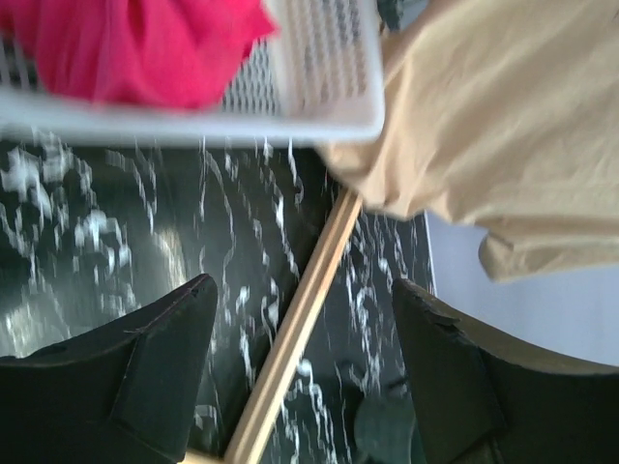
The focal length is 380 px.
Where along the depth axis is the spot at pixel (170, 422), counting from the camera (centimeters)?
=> Somewhere near 9.9cm.
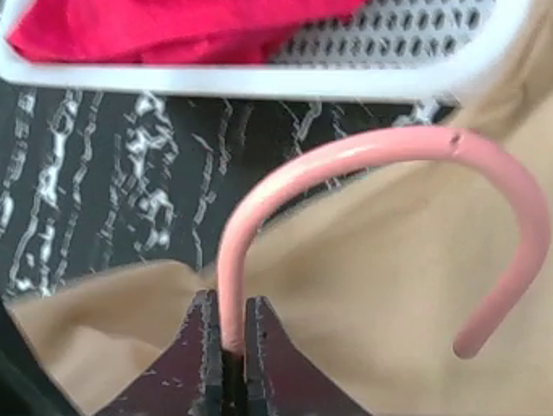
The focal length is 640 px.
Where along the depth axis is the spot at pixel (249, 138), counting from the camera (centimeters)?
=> Somewhere near 41.7cm.
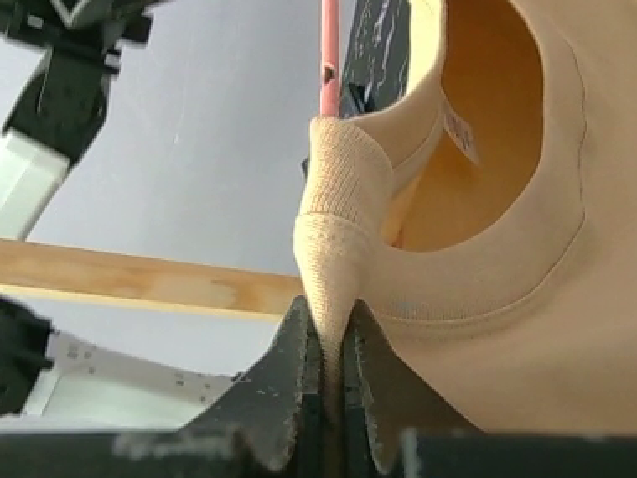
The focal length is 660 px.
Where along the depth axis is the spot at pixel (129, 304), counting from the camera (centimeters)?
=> Somewhere near 33.4cm.
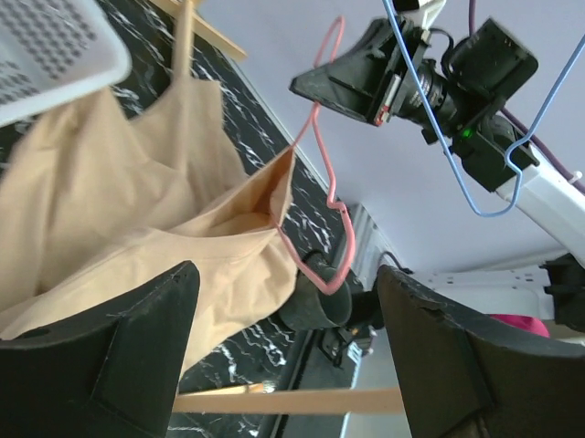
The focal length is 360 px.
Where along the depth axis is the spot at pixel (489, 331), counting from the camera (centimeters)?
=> Somewhere near 8.0cm.
